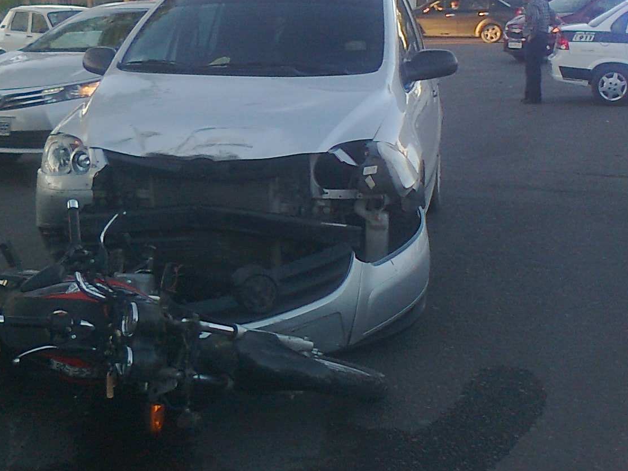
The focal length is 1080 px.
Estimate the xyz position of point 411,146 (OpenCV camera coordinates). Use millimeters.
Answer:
(496, -452, 5490)

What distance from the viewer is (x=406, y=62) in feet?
20.6

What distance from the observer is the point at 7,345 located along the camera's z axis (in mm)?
3962

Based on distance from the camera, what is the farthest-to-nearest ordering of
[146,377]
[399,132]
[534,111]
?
[534,111]
[399,132]
[146,377]

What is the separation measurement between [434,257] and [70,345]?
12.1ft

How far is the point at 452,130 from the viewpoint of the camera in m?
13.2

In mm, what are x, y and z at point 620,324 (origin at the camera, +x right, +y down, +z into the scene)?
(1627, 473, 5743)

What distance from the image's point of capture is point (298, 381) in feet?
13.4

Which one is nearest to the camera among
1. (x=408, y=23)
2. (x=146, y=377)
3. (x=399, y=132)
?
(x=146, y=377)

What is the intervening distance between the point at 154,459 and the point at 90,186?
1.56m

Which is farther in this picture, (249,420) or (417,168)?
(417,168)

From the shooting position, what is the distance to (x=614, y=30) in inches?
607

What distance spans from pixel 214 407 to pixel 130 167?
1121 mm

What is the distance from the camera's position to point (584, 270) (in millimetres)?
6798

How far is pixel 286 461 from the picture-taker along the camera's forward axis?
161 inches

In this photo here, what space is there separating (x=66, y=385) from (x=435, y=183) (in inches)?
151

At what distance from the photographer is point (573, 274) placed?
669 centimetres

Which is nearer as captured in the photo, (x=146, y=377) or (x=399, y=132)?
(x=146, y=377)

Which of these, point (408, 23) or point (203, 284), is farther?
point (408, 23)

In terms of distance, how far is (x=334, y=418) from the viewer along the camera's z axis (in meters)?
4.50

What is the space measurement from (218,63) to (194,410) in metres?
2.51

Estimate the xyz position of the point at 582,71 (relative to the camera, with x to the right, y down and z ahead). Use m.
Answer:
(3.89, -2.38, 15.62)

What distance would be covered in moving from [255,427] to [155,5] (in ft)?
11.3
